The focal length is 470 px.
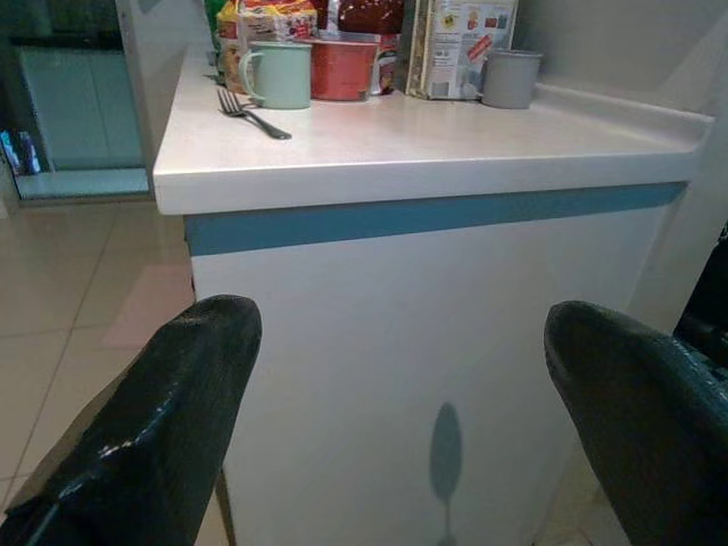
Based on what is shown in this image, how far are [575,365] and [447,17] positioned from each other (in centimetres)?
77.2

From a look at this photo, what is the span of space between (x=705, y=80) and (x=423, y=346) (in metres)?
0.45

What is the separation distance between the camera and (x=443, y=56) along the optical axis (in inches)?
29.84

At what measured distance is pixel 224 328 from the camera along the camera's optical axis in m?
0.08

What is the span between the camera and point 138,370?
68 mm

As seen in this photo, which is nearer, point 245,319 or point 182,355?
point 182,355

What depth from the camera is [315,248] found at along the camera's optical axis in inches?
17.53

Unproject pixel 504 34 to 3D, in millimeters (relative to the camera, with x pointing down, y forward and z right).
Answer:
(-399, 766, 225)

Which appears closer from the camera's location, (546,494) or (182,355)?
(182,355)

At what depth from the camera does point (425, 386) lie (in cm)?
59.5

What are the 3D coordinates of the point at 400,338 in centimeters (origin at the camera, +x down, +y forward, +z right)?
(7.2, 53.9, 3.8)

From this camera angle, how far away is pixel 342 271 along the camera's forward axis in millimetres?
468

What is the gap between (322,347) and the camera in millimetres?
508

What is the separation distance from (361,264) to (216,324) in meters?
0.39

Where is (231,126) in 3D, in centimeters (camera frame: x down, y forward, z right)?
(-16.5, 51.4, -15.1)

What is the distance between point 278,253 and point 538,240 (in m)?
0.30

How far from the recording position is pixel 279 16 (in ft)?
2.39

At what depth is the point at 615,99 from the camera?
0.64m

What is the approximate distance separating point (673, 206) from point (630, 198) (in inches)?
2.99

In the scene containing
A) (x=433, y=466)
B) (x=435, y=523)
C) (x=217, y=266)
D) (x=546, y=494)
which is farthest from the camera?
(x=546, y=494)

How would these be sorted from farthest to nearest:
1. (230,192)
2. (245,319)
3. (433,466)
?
1. (433,466)
2. (230,192)
3. (245,319)

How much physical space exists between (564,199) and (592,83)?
0.28 metres

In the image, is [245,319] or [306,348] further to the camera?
[306,348]
